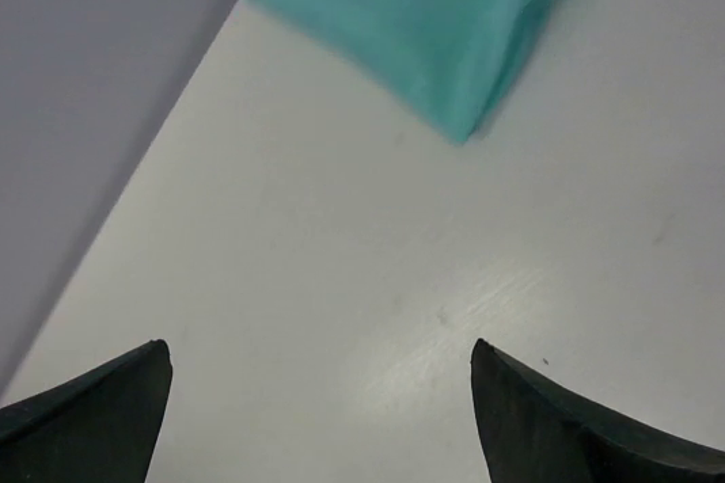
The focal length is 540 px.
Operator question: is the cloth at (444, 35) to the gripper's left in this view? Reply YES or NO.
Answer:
NO
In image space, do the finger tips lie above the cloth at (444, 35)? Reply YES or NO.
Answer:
NO
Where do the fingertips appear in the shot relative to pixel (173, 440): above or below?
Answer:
above
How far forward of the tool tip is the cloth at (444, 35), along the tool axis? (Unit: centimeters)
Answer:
~25.4 centimeters
